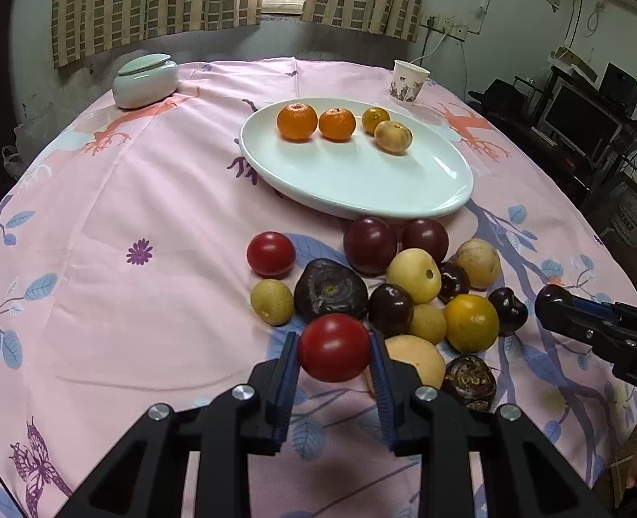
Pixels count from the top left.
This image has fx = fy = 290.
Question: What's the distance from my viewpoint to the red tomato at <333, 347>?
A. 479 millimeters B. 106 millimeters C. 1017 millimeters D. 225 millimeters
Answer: B. 106 millimeters

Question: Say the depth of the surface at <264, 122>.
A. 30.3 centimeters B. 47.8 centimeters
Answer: A. 30.3 centimeters

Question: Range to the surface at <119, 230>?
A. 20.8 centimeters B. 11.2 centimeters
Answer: A. 20.8 centimeters

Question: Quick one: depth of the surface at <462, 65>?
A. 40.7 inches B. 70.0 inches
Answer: A. 40.7 inches

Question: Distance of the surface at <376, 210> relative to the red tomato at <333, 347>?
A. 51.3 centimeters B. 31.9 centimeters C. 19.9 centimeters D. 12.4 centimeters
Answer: D. 12.4 centimeters

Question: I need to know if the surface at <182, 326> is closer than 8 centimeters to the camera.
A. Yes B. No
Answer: B. No

